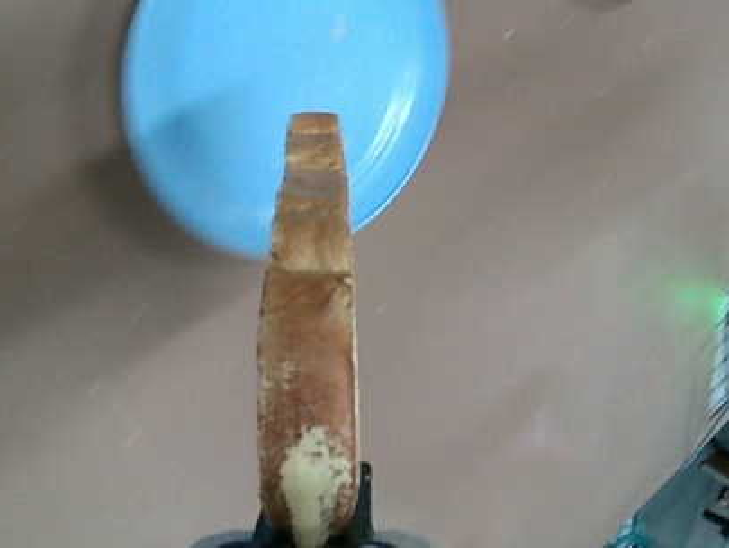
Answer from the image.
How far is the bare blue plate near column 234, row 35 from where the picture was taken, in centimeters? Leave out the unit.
36.0
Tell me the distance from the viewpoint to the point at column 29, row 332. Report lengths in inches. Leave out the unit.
14.3
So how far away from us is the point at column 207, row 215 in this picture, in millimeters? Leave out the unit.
380
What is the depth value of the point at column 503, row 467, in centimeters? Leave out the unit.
70.1
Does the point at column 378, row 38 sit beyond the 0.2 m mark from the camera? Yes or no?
yes
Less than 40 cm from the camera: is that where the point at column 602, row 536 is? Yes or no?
no
